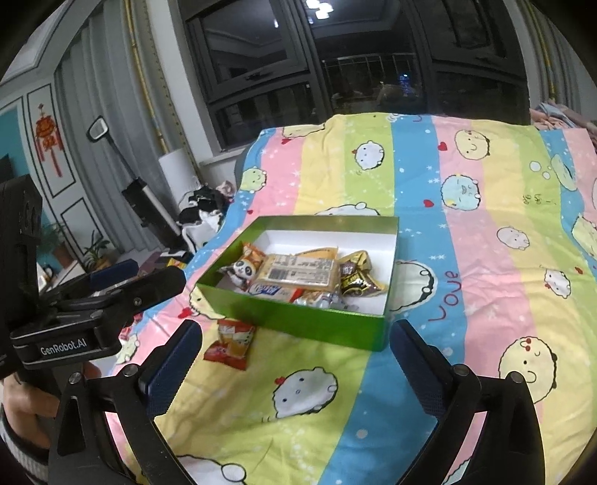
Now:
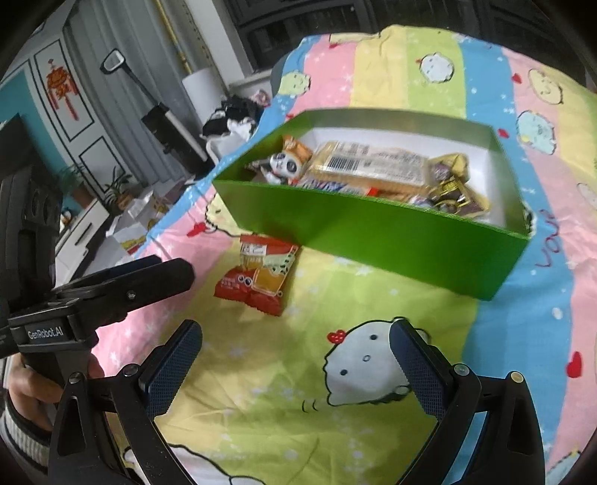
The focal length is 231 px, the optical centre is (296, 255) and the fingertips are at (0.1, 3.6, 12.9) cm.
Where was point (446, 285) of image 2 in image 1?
[349, 345]
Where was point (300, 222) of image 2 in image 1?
[255, 312]
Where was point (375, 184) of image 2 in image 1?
[298, 286]
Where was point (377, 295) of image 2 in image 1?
[304, 355]
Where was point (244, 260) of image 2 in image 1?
[221, 337]
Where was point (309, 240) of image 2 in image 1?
[261, 322]
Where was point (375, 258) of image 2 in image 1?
[302, 333]
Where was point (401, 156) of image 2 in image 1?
[318, 263]
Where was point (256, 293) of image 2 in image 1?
[230, 357]
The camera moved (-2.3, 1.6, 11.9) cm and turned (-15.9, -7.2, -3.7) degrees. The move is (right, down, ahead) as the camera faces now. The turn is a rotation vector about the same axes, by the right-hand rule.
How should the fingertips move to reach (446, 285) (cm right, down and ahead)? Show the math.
Same point in image 1: (349, 345)
Lens distortion: too large to triangulate
Depth by eye ~ 14.6 cm
Right of the camera ~ 11.2 cm
Down from the camera ~ 2.2 cm
From the fingertips = (right, down, depth) - fingertips = (11.2, 2.2, 14.6) - (0.1, 3.6, 12.9) = (11.1, -1.4, 1.7) cm
Between the fingers? no
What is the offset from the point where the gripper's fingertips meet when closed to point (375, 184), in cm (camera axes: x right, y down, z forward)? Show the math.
Same point in image 1: (298, 286)
Lens distortion: too large to triangulate
Depth by eye ~ 16.8 cm
Right of the camera ~ 6.2 cm
Down from the camera ~ -5.5 cm
From the fingertips = (right, down, depth) - fingertips = (6.2, -5.5, 16.8) - (0.1, 3.6, 12.9) = (6.1, -9.1, 3.9) cm
Between the fingers? no
